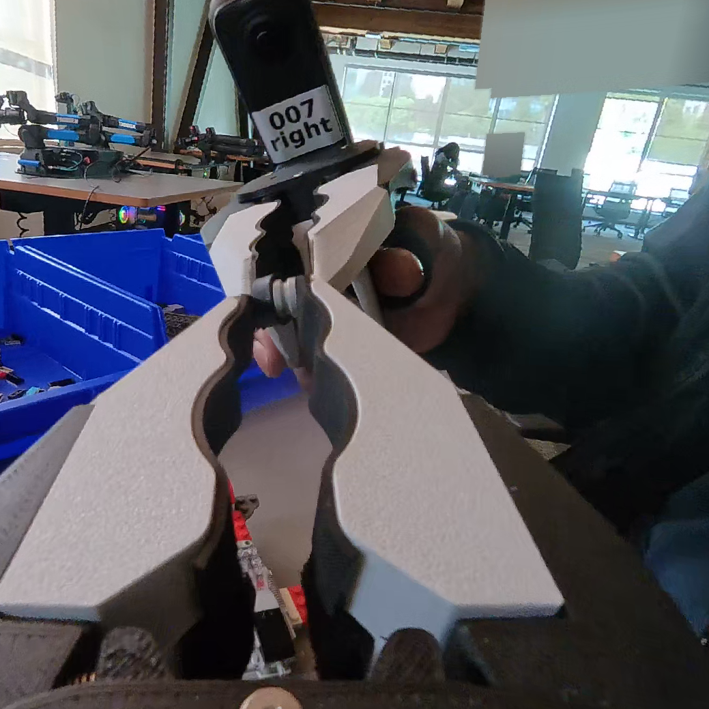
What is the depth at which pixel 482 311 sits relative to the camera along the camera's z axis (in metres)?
0.330

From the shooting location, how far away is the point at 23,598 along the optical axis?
5.9 centimetres

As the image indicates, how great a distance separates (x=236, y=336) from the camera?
121mm

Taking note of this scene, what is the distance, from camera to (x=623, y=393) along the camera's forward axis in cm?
37.4

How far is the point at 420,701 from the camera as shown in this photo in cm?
5.4

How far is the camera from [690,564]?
322 mm

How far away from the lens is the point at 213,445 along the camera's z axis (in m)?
0.100

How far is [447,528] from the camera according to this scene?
0.249ft

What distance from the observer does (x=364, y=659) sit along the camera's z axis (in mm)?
268
